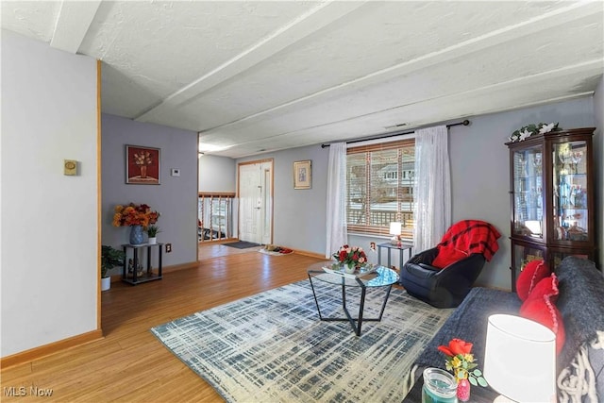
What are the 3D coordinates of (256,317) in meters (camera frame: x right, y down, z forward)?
(-0.45, 1.14, 2.71)

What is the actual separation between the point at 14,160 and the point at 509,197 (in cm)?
480

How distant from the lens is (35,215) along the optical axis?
2.02 m

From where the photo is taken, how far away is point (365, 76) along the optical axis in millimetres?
2510

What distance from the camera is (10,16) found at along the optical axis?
1744mm

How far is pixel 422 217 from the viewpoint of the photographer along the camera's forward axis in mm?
4012

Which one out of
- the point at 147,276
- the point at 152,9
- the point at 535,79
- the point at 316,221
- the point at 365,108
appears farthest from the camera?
the point at 316,221

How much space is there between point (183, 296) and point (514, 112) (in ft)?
15.0

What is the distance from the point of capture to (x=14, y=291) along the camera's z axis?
1.94 meters

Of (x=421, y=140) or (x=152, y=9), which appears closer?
(x=152, y=9)

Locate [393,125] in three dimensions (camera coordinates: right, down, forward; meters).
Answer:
(1.35, -1.13, 4.08)

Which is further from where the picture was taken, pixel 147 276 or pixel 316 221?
pixel 316 221

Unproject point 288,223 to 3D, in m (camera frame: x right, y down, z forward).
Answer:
(-0.31, 0.49, 6.19)

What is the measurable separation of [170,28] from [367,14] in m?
1.29

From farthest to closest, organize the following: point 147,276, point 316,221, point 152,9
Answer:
point 316,221
point 147,276
point 152,9

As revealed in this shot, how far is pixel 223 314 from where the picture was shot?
2.78 meters

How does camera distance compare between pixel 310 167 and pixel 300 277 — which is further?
pixel 310 167

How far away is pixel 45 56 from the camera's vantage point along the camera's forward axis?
206 cm

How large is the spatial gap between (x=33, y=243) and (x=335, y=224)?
4051mm

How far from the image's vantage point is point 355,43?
6.51 feet

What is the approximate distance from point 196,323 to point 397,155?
3680 millimetres

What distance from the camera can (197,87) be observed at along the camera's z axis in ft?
9.14

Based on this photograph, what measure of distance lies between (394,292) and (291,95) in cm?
267
